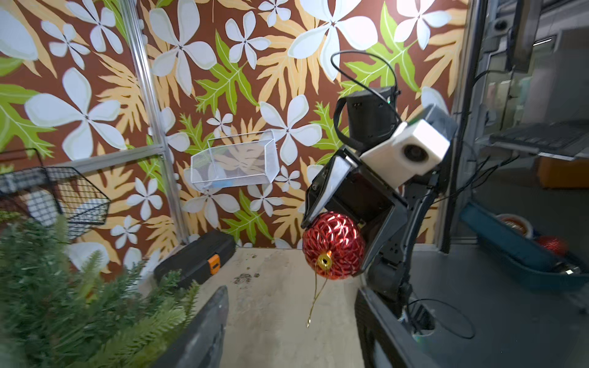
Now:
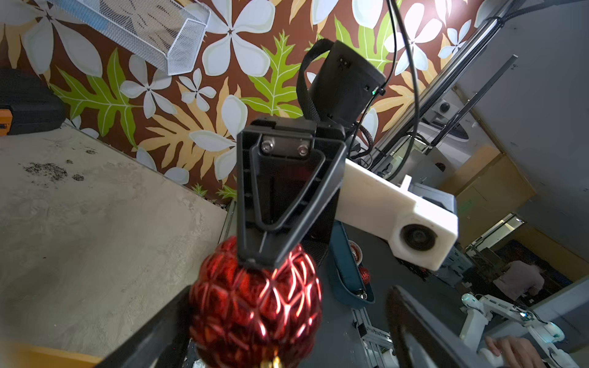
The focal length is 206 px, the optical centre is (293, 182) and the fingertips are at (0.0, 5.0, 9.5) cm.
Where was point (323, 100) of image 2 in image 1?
[359, 132]
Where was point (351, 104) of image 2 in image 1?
[377, 121]
